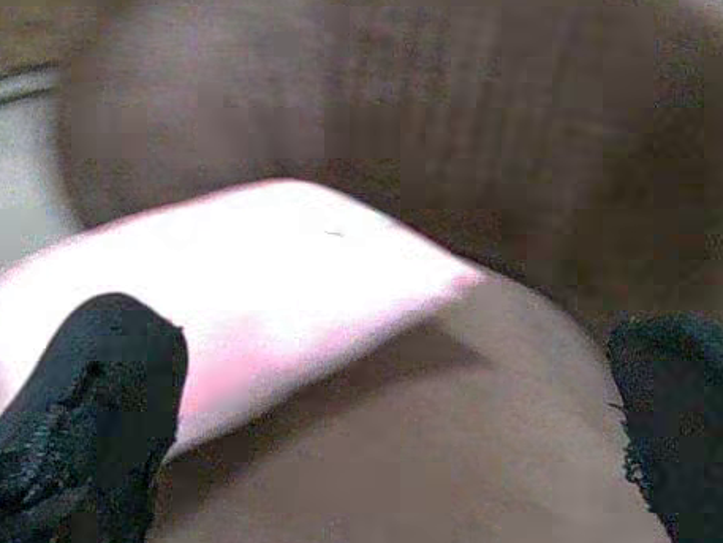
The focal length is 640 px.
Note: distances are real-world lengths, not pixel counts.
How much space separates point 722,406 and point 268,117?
737 mm

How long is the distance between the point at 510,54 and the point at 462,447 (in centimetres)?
44.1

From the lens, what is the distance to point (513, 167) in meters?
0.755

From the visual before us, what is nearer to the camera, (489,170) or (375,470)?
(375,470)

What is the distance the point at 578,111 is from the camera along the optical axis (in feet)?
2.338

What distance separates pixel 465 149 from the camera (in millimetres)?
767

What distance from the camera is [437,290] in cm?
56.4

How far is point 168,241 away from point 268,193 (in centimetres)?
11.6

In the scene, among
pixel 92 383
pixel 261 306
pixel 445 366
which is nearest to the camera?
pixel 92 383

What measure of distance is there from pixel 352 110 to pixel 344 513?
0.474 m

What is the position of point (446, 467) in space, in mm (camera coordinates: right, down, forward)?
(75, 171, 557)

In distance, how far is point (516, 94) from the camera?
736 mm

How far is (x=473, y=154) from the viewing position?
767 mm

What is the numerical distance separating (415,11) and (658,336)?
0.726 metres

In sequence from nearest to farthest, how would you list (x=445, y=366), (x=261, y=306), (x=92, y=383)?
1. (x=92, y=383)
2. (x=261, y=306)
3. (x=445, y=366)

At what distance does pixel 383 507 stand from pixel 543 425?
187mm

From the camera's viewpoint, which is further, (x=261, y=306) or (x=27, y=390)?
(x=261, y=306)

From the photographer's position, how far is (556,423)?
62.1 centimetres

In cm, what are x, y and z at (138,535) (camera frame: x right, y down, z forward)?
(-2.9, 3.4, 8.1)

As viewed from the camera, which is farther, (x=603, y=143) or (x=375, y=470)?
(x=603, y=143)

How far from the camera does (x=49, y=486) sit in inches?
2.53

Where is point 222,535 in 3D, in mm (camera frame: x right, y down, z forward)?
(-110, 210, 503)

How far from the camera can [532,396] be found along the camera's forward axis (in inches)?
25.26
